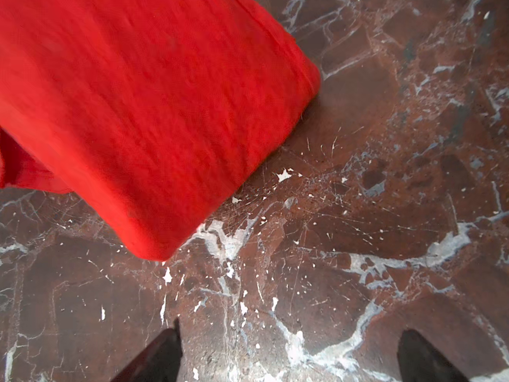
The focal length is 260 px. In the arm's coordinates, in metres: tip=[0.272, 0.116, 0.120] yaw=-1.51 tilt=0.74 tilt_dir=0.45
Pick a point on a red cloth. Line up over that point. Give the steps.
Red cloth: pixel (145, 80)
Spot straight below the gripper: (332, 291)
Gap right in the picture: about -0.084 m
Gap up in the picture: about 0.117 m
Picture right, in the arm's axes = (cos(yaw), sin(yaw)) = (cos(-1.51), sin(-1.51)) = (0.061, -0.998)
Picture up, in the arm's axes = (-sin(yaw), cos(yaw)) = (0.998, 0.061)
Move = gap right * picture right + gap up * picture up = -0.084 * (0.061, -0.998) + 0.117 * (0.998, 0.061) = (0.112, 0.091) m
Target = tip + move = (0.272, 0.116) + (0.112, 0.091) = (0.384, 0.207) m
Distance to move = sqrt(0.112^2 + 0.091^2) = 0.144 m
Lined up before moving (within 0.02 m)? 0.144 >= 0.02, so no
